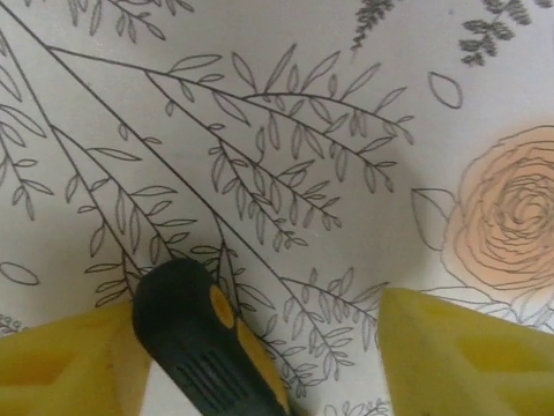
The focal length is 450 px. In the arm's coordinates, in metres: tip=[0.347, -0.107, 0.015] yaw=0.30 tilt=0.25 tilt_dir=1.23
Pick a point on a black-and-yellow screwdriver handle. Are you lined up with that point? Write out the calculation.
Black-and-yellow screwdriver handle: at (189, 334)
Going straight down, the gripper lands at: (264, 308)
Error right in the image ≈ -0.015 m
Error up in the image ≈ 0.007 m (measured parallel to the ground, though from here the point appears below the landing spot)
Image right, in the arm's axes = (cos(yaw), sin(yaw)) = (cos(0.30), sin(0.30)) = (0.955, 0.296)
Image up, in the arm's axes = (-sin(yaw), cos(yaw)) = (-0.296, 0.955)
Move = error right · image right + error up · image up = -0.015 · (0.955, 0.296) + 0.007 · (-0.296, 0.955) = (-0.016, 0.002) m
New position = tip + move = (0.347, -0.107) + (-0.016, 0.002) = (0.331, -0.105) m
Distance to move = √((-0.016)² + 0.002²) = 0.016 m
Lined up (within 0.02 m)? 0.016 < 0.02, so yes
